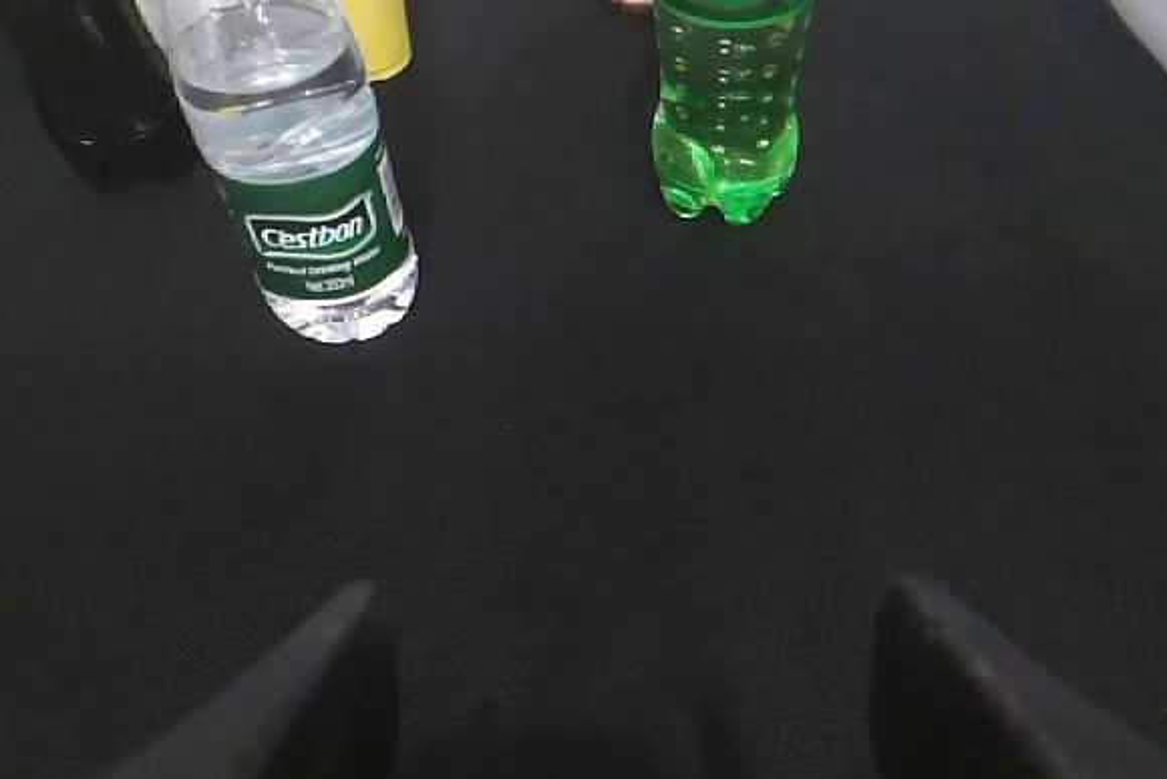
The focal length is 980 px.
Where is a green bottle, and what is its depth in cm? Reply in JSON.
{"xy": [737, 111], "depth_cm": 36.2}
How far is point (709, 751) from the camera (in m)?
0.26
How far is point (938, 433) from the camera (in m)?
0.33
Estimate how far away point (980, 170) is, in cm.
41.2
